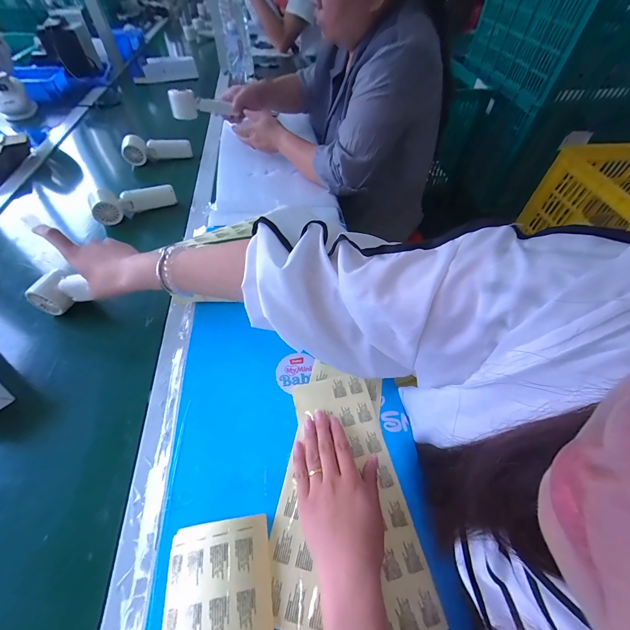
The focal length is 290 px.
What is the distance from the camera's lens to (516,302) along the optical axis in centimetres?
17.7

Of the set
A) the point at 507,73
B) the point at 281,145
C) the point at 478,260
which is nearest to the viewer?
the point at 478,260

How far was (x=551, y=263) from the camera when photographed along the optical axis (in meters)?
0.174

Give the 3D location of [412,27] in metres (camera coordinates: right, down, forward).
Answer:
(0.190, -0.559, 0.573)

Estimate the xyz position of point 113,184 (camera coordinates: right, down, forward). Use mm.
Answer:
(-828, -535, 1206)

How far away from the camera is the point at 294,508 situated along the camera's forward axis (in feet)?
1.050

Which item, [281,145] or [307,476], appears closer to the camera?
[307,476]

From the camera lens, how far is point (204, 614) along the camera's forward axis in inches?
9.84

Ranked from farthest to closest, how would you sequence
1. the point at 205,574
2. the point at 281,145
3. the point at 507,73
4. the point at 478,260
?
the point at 507,73, the point at 281,145, the point at 205,574, the point at 478,260

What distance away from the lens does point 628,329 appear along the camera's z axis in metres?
0.145

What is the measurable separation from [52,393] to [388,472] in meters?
0.475

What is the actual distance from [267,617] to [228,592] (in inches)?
1.59

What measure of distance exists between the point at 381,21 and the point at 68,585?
0.998 m

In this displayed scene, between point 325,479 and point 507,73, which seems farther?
point 507,73

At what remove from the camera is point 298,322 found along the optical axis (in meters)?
0.285

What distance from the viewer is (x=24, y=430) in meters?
0.391

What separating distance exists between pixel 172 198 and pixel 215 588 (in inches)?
27.24

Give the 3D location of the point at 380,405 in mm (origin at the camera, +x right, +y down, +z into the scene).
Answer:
(88, 120, 392)

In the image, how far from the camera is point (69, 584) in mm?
287

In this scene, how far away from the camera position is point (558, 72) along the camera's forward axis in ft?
3.437

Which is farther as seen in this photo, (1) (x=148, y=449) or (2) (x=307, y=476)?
(1) (x=148, y=449)

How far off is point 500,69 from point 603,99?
1.309ft

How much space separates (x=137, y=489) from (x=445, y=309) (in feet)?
1.241
